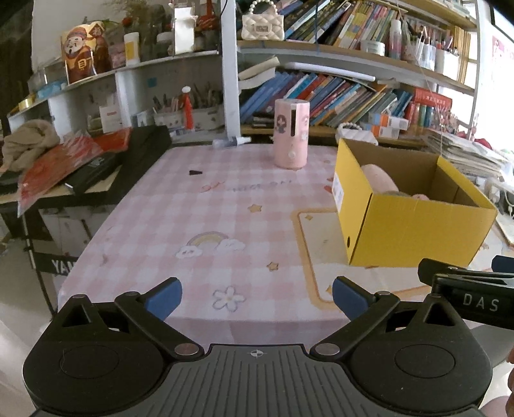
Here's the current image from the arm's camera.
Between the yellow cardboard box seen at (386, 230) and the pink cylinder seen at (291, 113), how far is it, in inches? Somewhere around 13.4in.
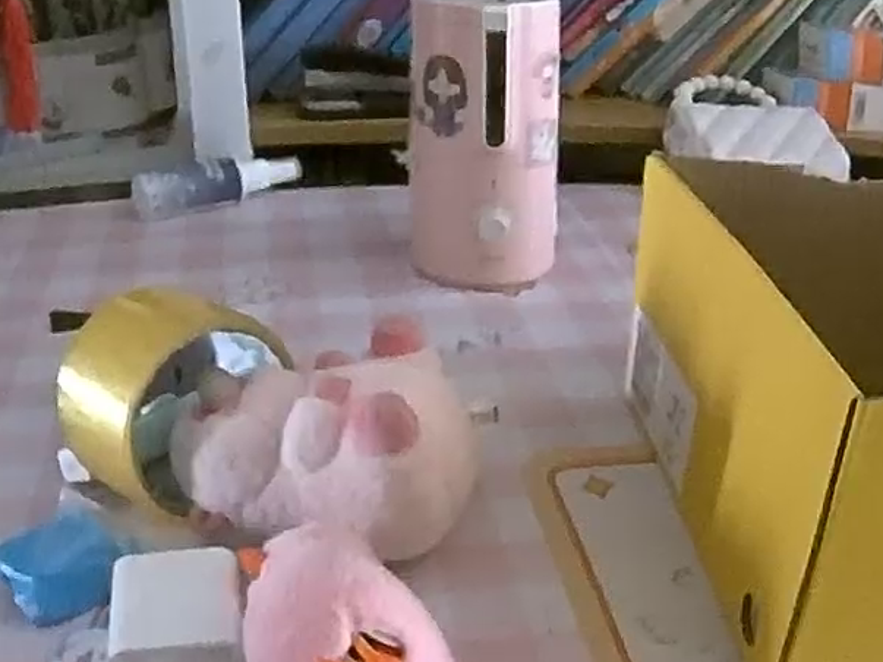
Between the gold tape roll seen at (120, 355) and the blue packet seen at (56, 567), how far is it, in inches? Somewhere around 3.1in.
